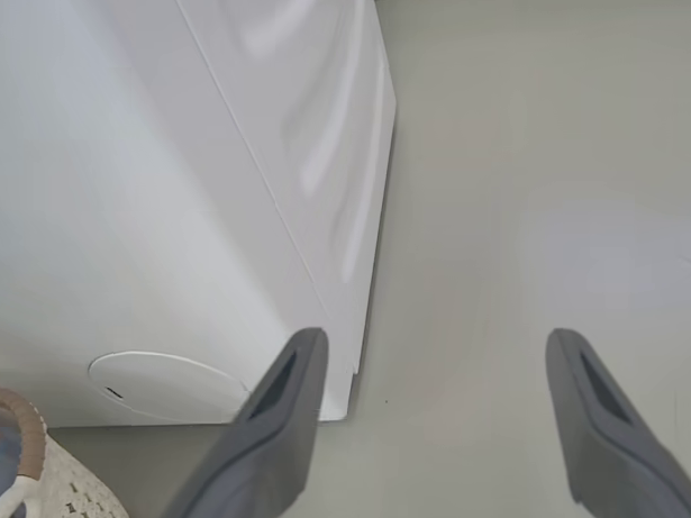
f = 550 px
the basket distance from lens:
0.32 meters.
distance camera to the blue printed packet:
Not in this picture.
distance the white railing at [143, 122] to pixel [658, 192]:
White railing not found.
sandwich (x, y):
No sandwich visible.
